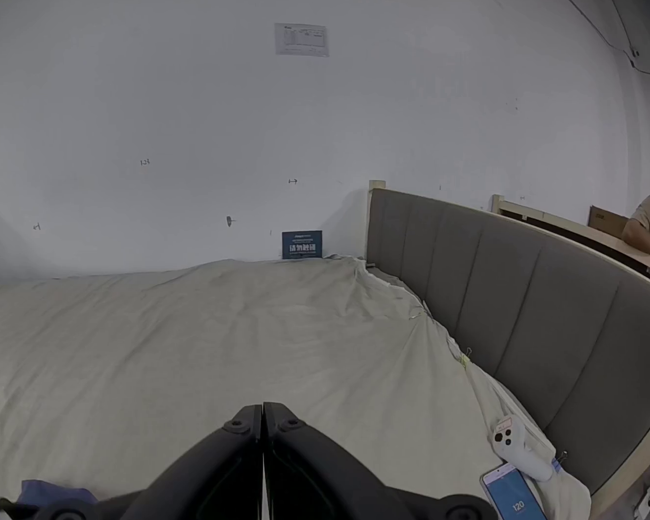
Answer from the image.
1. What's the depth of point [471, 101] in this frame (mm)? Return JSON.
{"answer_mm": 1237}
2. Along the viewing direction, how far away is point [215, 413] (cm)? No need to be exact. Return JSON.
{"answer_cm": 39}
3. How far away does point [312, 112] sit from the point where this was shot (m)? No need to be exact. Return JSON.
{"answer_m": 1.07}
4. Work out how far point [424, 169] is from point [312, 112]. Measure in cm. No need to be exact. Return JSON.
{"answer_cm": 59}
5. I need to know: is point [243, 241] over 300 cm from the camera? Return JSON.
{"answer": false}
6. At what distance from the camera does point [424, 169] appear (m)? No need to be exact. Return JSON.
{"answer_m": 1.28}
